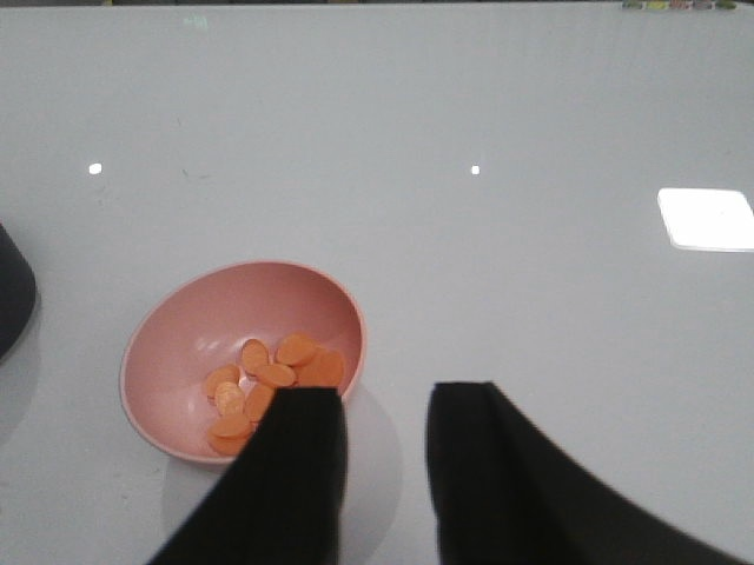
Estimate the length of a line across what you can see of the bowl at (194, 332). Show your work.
Actual size ≈ 13.7 cm
Edge pixels: (128, 415), (349, 295)
Size in the image = √((349 - 128)² + (415 - 295)²) = 251 px
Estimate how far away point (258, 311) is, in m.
0.39
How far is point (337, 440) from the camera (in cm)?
9.8
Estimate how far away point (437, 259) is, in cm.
44.8
